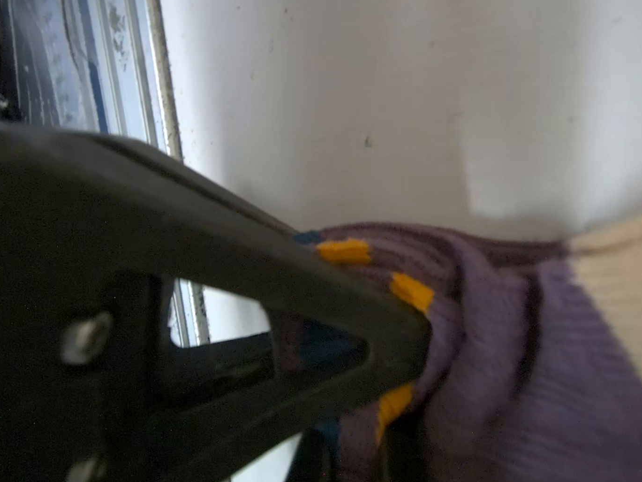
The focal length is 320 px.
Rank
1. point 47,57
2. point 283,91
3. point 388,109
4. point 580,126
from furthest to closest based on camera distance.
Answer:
point 47,57
point 283,91
point 388,109
point 580,126

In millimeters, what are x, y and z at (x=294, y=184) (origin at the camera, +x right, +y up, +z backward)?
(-8, 19, -109)

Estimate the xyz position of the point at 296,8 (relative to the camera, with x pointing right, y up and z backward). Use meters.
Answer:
(-0.007, 0.067, -0.095)

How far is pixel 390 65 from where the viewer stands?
80mm

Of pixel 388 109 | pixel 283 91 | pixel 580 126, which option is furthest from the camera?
pixel 283 91

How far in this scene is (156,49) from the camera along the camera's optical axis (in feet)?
0.48

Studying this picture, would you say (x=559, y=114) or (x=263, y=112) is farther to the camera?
(x=263, y=112)

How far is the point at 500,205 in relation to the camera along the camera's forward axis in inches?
2.77

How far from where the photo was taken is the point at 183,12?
131mm

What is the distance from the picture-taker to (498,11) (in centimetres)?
6.2

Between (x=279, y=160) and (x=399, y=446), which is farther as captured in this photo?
(x=279, y=160)

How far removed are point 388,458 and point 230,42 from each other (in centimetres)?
13.2

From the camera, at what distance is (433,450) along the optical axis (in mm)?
75

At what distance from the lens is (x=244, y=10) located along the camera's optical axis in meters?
0.11

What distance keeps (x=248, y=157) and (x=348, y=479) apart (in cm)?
10.0

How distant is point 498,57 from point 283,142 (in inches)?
2.70

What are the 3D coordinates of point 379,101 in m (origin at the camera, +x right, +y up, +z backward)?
(0.016, 0.036, -0.084)

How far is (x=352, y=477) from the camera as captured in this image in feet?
0.24

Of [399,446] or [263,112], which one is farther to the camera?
[263,112]

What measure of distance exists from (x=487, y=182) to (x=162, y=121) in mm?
144

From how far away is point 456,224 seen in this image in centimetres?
7.8

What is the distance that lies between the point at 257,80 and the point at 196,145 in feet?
0.15

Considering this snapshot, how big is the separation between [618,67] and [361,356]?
72 millimetres
